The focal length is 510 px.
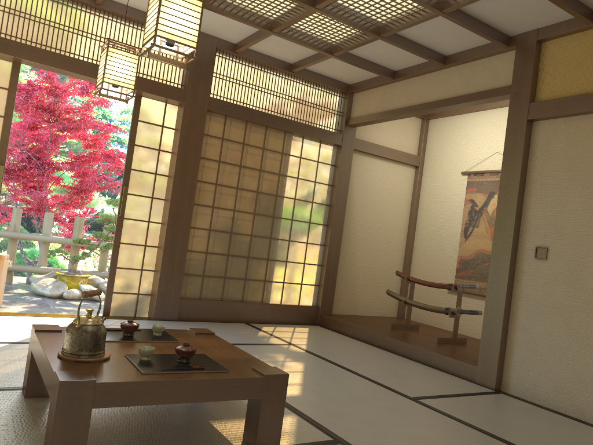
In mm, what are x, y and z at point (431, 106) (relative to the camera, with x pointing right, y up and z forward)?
(1366, 1178, 5209)

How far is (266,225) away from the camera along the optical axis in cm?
592

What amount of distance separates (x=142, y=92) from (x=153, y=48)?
253cm

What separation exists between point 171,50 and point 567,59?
321 centimetres

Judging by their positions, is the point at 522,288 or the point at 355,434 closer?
the point at 355,434

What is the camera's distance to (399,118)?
571 cm

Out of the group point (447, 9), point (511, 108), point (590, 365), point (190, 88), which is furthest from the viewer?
point (190, 88)

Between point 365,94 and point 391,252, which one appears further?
point 391,252

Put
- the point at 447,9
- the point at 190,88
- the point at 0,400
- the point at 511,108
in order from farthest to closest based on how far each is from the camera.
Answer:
the point at 190,88, the point at 511,108, the point at 447,9, the point at 0,400

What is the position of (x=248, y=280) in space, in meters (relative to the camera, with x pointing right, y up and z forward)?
(-0.55, -0.65, 5.81)

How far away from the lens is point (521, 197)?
4228 mm

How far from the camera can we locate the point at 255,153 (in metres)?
5.80

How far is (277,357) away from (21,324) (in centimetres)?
210

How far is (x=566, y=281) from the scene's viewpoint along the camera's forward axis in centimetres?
386

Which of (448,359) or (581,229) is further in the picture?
(448,359)

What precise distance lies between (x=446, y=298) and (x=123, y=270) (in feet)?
12.8

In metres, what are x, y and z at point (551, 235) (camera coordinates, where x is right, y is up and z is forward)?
(1.99, -0.10, 4.01)

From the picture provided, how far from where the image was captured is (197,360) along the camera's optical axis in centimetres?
245

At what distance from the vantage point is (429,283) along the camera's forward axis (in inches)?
223

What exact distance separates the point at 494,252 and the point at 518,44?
1.79m

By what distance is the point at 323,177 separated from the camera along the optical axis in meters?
6.32

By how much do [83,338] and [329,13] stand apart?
3317mm

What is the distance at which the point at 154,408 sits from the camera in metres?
2.71
